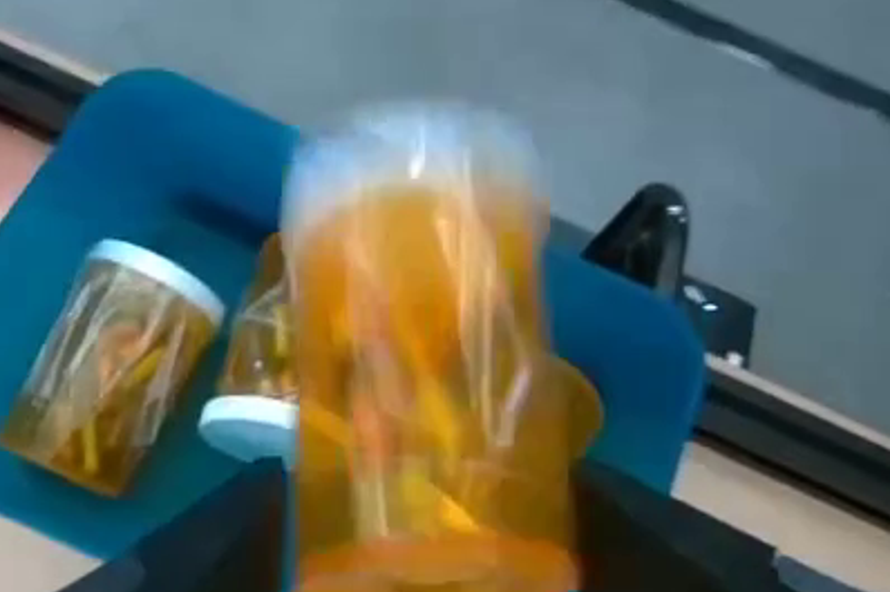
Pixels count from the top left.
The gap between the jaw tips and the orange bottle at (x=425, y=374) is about 0.025 m.
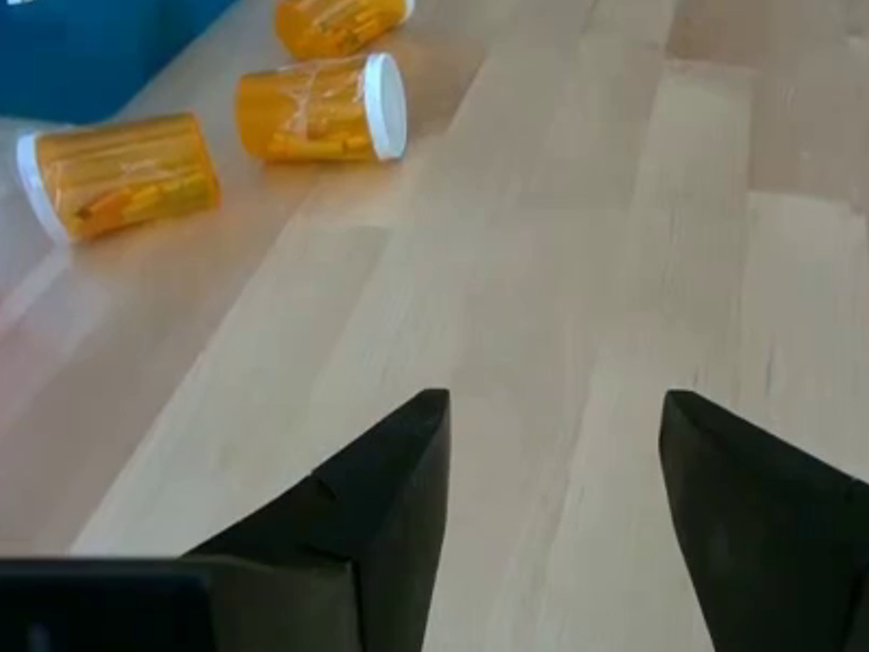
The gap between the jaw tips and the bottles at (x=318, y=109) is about 0.241 m.
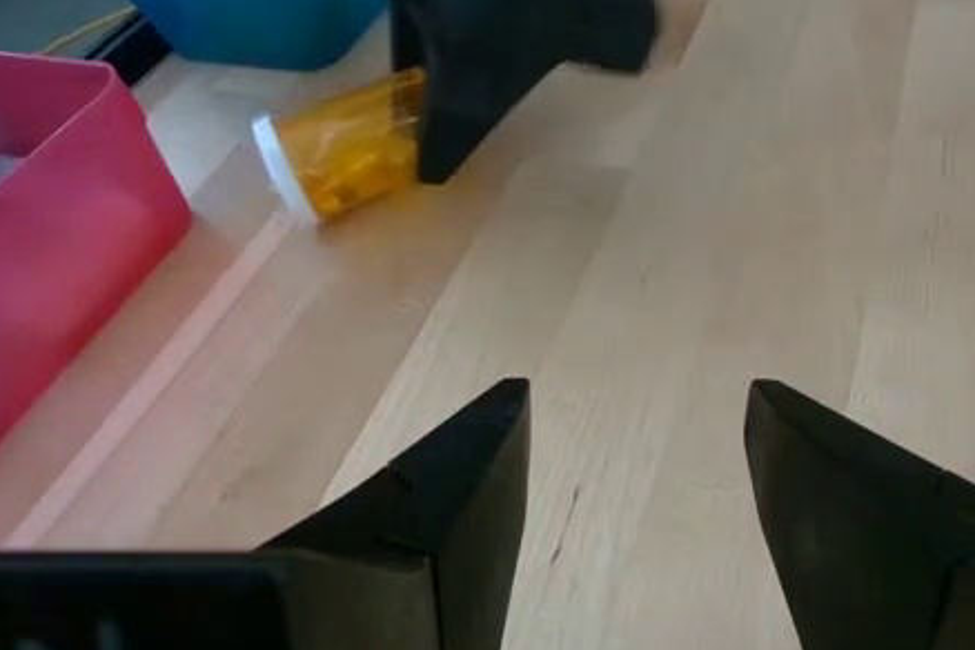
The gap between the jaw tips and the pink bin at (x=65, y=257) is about 0.246 m.
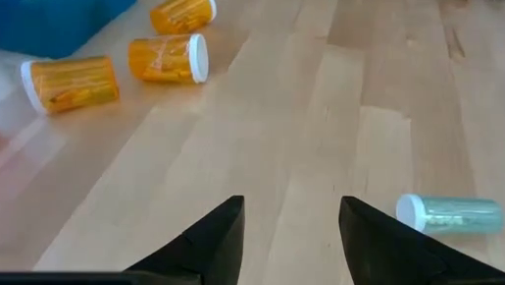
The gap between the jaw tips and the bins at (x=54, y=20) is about 0.344 m.
